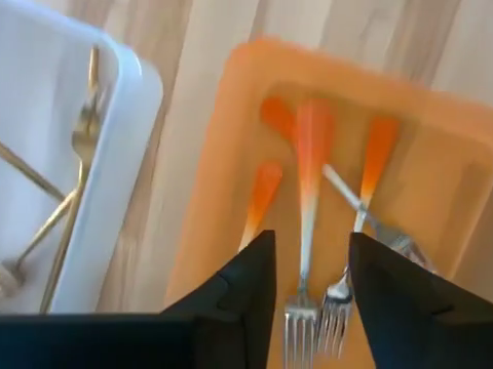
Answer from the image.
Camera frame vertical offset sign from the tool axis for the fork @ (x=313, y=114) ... Up.
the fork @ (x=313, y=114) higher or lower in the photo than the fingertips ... Higher.
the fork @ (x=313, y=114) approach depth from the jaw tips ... 131 mm.
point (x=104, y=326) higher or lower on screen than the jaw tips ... Lower.
